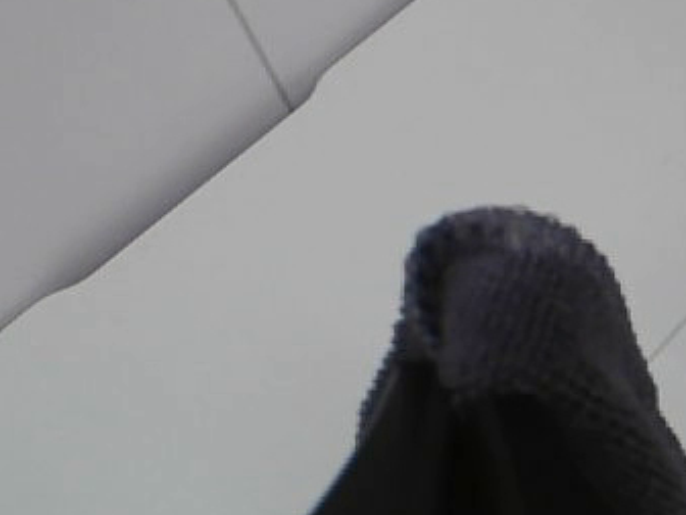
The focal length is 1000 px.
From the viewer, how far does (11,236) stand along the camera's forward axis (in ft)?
3.460

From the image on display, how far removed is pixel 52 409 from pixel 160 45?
0.375m

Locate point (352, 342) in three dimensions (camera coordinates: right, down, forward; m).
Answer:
(0.009, 0.074, 0.895)

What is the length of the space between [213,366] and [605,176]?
397 millimetres

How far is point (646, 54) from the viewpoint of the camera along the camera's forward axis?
0.990 metres

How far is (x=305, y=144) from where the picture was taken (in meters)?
1.116

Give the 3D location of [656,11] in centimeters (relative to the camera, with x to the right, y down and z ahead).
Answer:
(33.2, -26.1, 102.9)

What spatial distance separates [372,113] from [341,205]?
138mm

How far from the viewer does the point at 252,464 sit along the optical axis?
854 mm

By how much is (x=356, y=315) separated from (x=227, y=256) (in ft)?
0.608

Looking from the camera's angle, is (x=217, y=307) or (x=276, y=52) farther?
(x=276, y=52)

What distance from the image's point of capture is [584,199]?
896mm

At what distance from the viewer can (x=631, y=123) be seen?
935 millimetres

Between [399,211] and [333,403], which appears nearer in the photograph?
[333,403]

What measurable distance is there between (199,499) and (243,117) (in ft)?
1.556

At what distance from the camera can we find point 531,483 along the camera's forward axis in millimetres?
89

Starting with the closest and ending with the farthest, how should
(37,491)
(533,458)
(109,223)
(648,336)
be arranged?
(533,458), (648,336), (37,491), (109,223)

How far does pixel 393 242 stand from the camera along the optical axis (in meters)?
0.958

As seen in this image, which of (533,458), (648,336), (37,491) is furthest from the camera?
(37,491)

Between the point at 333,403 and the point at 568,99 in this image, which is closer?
the point at 333,403

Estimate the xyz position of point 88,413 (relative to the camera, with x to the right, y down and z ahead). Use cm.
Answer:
(-22.8, 14.0, 96.9)

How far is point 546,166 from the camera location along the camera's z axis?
3.093ft

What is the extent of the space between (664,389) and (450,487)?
2.241 ft
